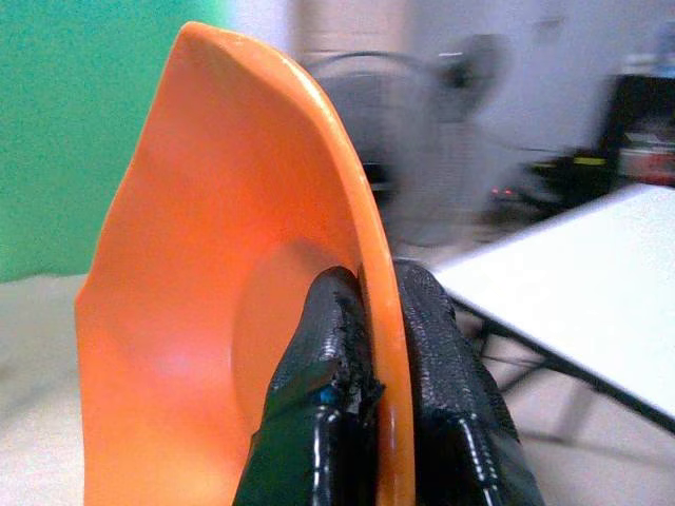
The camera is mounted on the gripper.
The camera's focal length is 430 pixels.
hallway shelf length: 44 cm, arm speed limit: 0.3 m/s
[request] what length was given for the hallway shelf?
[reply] 44 cm
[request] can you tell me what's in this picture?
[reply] a gripper with black fingers holds an orange bowl on its side by the rim, with a blurry room behind it that has a fan, a white table and a green surface.
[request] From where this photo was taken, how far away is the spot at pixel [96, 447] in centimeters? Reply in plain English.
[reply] The depth is 17.1 cm.
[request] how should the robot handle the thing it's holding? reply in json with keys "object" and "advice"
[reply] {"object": "orange bowl", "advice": "keep a firm grip on the rim and turn it level slowly before setting it down"}
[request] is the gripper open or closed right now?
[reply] closed on the orange bowl's rim
